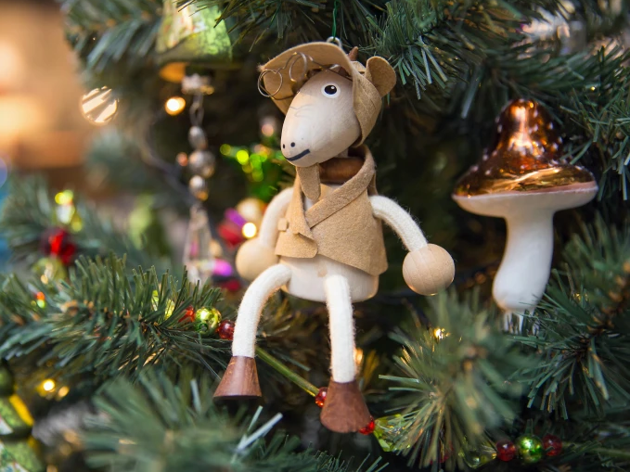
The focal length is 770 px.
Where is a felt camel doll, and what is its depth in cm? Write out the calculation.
Pixel: (326, 218)
Opposite edges: (323, 424), (337, 45)
Span in pixels = √((337 − 323)² + (424 − 45)²) = 379 px
True span ≈ 13.4 cm
Distance = focal length × true span ÷ span in pixels = 770 × 13.4 ÷ 379 = 27.2 cm
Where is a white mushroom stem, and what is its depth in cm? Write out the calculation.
Pixel: (526, 237)
Opposite edges: (507, 317), (539, 191)
Span in pixels = √((539 − 507)² + (317 − 191)²) = 130 px
True span ≈ 4.8 cm
Distance = focal length × true span ÷ span in pixels = 770 × 4.8 ÷ 130 = 28.4 cm
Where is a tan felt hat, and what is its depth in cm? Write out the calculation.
Pixel: (328, 58)
Opposite edges: (263, 66), (390, 91)
Span in pixels = √((390 − 263)² + (91 − 66)²) = 129 px
True span ≈ 4.5 cm
Distance = focal length × true span ÷ span in pixels = 770 × 4.5 ÷ 129 = 26.9 cm
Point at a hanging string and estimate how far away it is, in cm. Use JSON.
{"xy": [335, 14], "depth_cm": 27.7}
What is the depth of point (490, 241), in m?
0.344
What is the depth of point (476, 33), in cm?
26.2
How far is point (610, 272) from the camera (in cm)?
21.9
